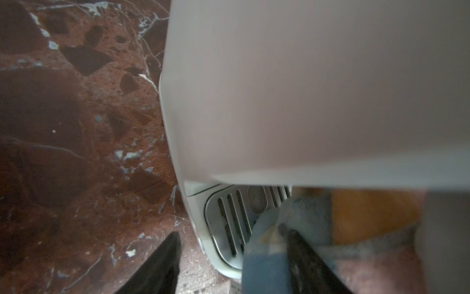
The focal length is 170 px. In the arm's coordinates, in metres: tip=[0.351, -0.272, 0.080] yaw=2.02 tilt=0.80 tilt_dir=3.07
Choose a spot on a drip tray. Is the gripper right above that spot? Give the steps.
Drip tray: at (232, 228)
Spot straight below the gripper: (205, 220)
Gap right in the picture: about 0.024 m
Gap up in the picture: about -0.008 m
Picture right, in the arm's axes = (cos(yaw), sin(yaw)) = (cos(2.02), sin(2.02)) = (-0.434, 0.901)
Picture up, in the arm's axes = (-sin(yaw), cos(yaw)) = (-0.901, -0.434)
Move = gap right * picture right + gap up * picture up = 0.024 * (-0.434, 0.901) + (-0.008) * (-0.901, -0.434) = (-0.003, 0.025) m
New position = tip + move = (0.351, -0.272) + (-0.003, 0.025) = (0.348, -0.247) m
Length of the move = sqrt((-0.003)^2 + 0.025^2) = 0.025 m
Lined up (within 0.02 m)? 0.025 >= 0.02, so no
